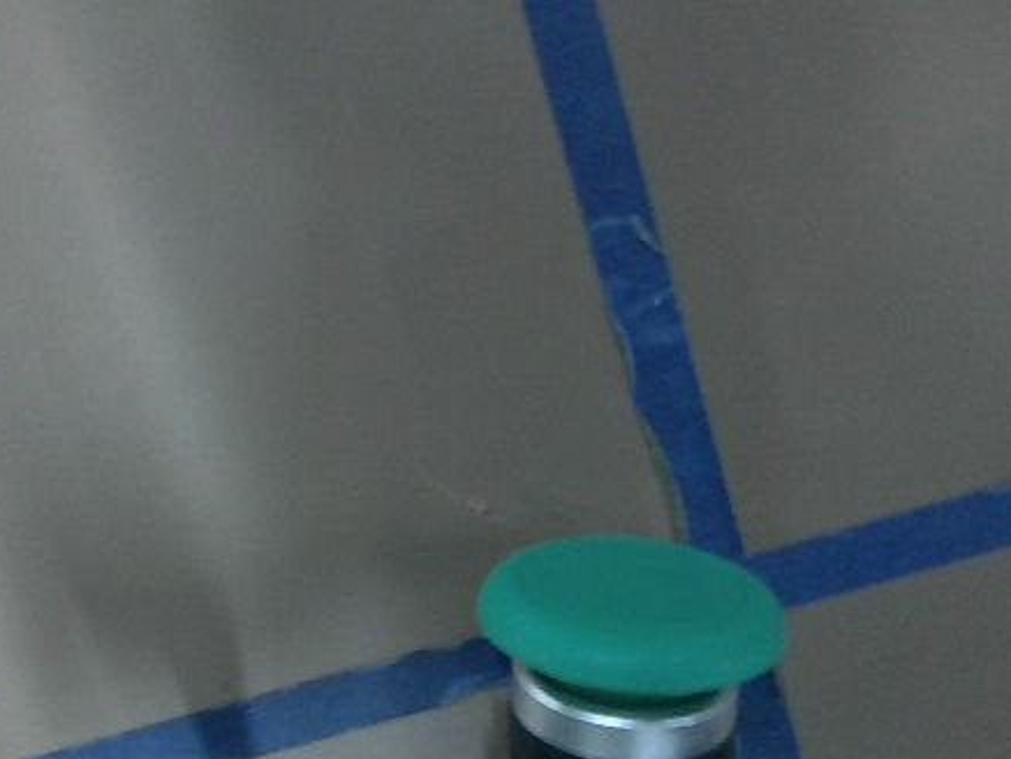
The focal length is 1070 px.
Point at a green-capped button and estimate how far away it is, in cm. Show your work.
Position in the image: (618, 616)
Edges: (480, 616), (783, 616)
Span in the image = 783 - 480 = 303 px
Actual span ≈ 3.8 cm
Distance = focal length * actual span / span in the image = 1070 * 3.8 / 303 = 13.4 cm
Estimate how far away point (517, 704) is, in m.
0.14
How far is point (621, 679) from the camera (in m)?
0.13
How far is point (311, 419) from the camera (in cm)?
16.3
